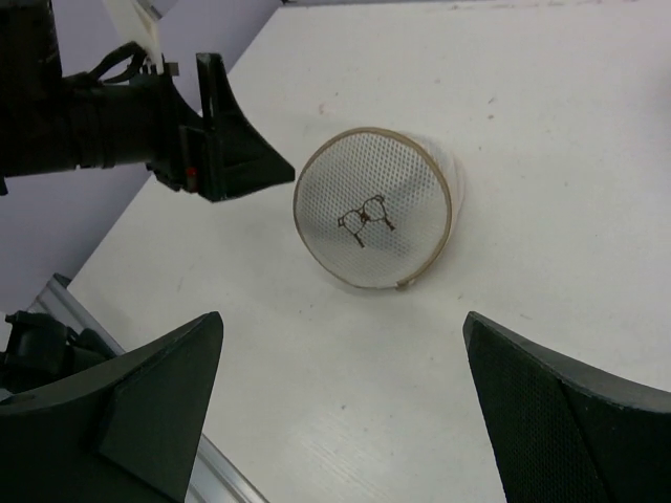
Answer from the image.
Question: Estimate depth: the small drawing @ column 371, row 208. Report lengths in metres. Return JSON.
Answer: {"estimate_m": 0.395}

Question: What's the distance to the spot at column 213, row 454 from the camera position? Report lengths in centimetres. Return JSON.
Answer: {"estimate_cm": 44.6}

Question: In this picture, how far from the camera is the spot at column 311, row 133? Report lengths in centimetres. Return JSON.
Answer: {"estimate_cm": 62.1}

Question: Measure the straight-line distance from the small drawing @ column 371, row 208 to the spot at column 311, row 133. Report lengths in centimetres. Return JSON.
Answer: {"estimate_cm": 27.6}

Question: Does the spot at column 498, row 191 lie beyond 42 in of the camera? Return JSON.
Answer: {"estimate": false}

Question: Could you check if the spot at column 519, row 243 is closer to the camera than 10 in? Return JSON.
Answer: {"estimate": false}

